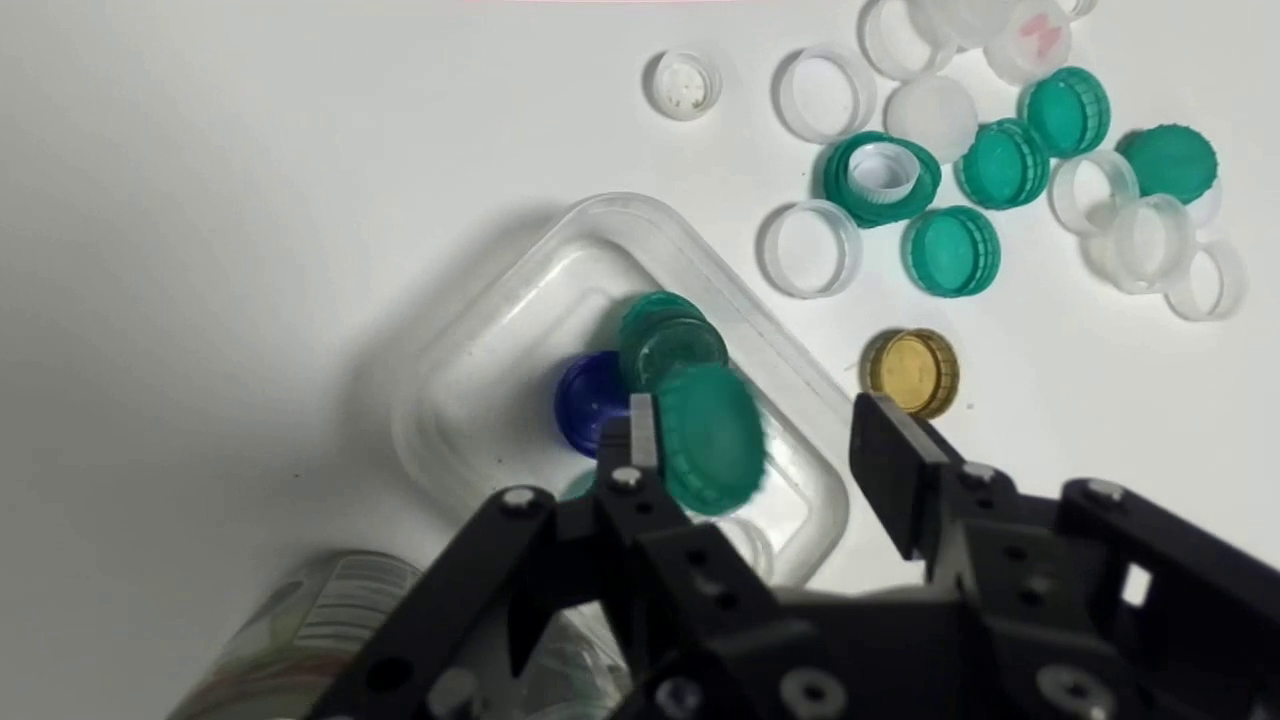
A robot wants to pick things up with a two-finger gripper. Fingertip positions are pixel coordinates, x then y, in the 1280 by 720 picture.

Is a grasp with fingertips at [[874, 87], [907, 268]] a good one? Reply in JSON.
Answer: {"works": true}

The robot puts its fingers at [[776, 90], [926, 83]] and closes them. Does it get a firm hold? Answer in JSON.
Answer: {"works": false, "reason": "misses"}

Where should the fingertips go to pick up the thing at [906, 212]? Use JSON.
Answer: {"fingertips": [[789, 195], [948, 175]]}

